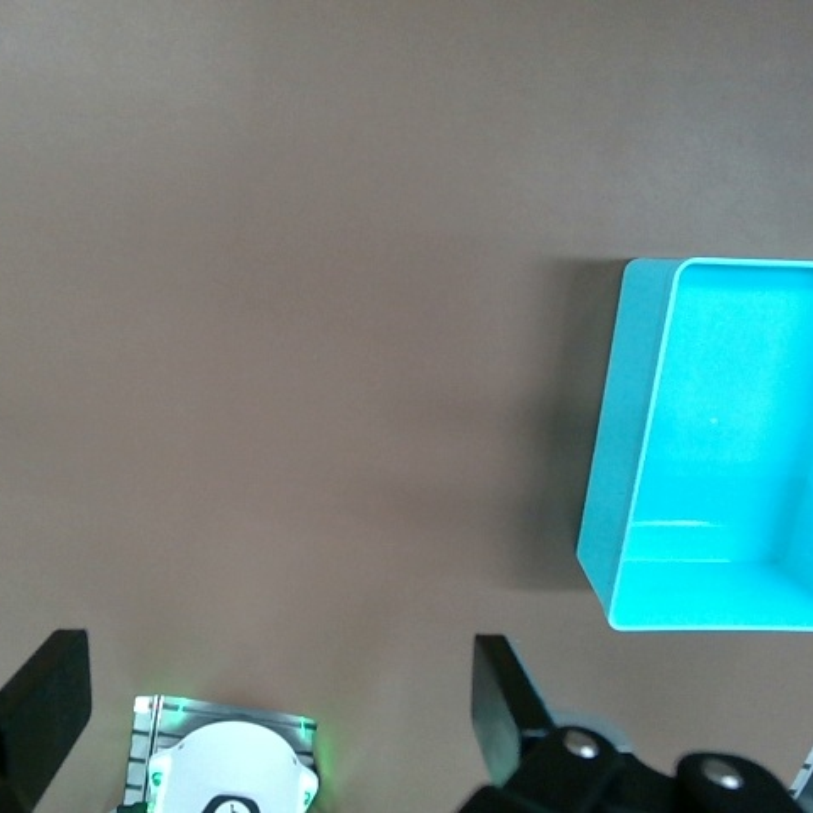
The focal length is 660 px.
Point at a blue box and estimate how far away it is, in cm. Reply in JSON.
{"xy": [727, 507], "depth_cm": 64.9}
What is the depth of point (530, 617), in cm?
68.7
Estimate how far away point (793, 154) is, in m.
0.55
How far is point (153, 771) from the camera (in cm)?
70.1
